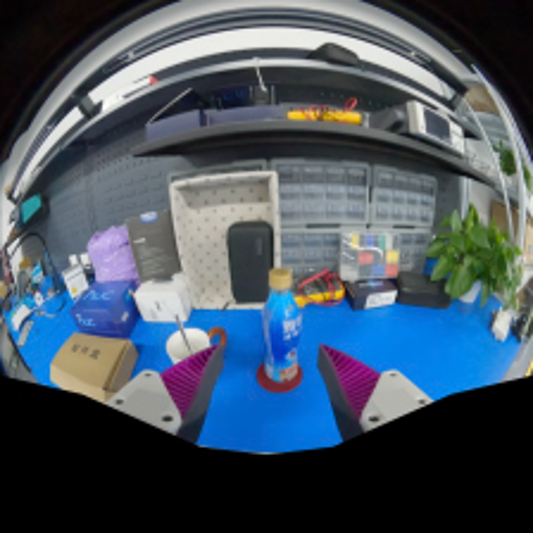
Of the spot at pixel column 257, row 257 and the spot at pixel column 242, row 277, the spot at pixel column 242, row 277 is lower.
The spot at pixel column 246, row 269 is 0.123 meters above the table.
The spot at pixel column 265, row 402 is 0.000 meters above the table.
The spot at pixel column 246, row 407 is 0.000 meters above the table.
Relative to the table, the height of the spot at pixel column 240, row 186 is 0.320 meters.
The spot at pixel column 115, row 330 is 0.047 meters above the table.
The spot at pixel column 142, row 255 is 0.175 meters above the table.
